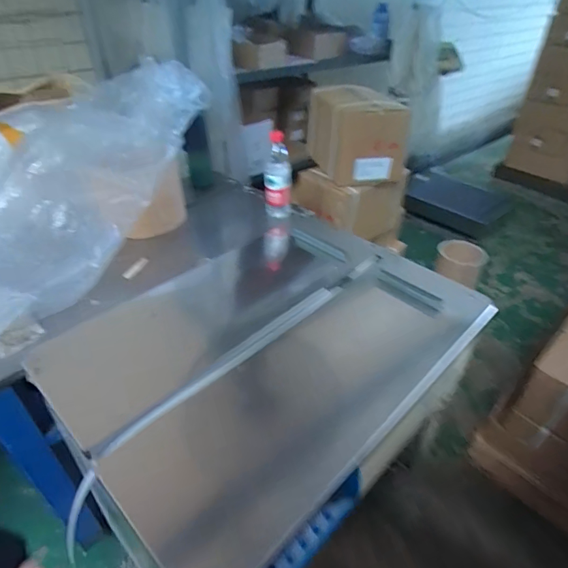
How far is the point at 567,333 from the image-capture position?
1.091 m

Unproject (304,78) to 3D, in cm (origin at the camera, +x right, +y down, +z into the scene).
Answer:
(8.1, -81.2, 164.1)

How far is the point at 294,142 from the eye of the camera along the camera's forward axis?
1.880 metres

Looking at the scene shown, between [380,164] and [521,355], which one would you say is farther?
[521,355]

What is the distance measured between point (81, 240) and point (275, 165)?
50.5 centimetres

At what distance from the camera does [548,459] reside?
110.4 cm

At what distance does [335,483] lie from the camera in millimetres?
565

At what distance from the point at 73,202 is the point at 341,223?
0.834m

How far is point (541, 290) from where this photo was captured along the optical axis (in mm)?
2104

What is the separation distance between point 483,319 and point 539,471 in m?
0.614

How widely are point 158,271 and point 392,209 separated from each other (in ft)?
2.915

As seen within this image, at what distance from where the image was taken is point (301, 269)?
170.5 centimetres

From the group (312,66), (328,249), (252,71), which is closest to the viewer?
(328,249)

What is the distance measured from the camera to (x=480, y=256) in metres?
1.899

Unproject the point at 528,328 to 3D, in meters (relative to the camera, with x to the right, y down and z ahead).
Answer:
(1.014, 0.183, 1.725)

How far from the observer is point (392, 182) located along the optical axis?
1.369 meters

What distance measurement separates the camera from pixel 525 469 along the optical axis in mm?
1153

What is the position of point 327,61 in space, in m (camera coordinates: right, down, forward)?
(0.171, -0.873, 1.635)

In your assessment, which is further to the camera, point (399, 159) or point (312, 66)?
point (312, 66)

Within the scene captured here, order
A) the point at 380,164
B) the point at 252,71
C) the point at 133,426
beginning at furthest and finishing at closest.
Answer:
the point at 252,71 → the point at 380,164 → the point at 133,426

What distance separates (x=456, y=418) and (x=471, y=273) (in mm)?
733

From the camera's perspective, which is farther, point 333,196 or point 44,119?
point 333,196

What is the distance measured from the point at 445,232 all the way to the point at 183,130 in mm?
1732
